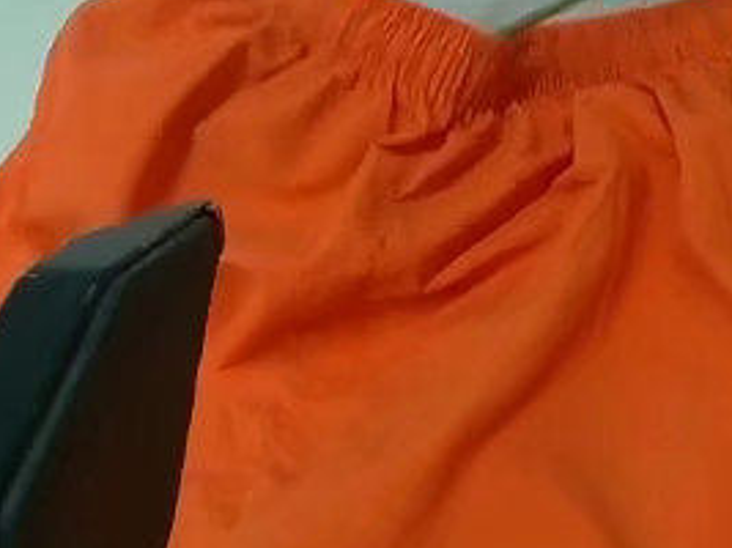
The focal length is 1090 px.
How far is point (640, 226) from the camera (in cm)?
32.4
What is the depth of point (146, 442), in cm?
8.3
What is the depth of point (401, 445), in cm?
28.8
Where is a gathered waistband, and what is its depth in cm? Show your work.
Position in the image: (445, 67)
Opposite edges: (300, 33), (730, 50)
Span in the image = √((730 - 300)² + (50 - 33)²) = 430 px
Actual span ≈ 15.1 cm
Depth = focal length · actual span / span in the image = 1090 · 15.1 / 430 = 38.3 cm
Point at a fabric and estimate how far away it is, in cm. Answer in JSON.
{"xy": [585, 469], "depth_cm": 27.4}
